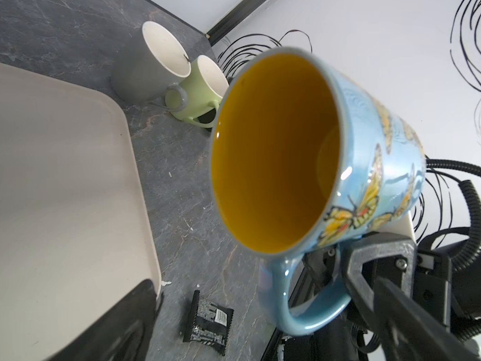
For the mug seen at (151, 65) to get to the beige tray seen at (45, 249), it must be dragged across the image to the left.
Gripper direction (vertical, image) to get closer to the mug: up.
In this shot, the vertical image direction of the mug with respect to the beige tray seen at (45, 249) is up.
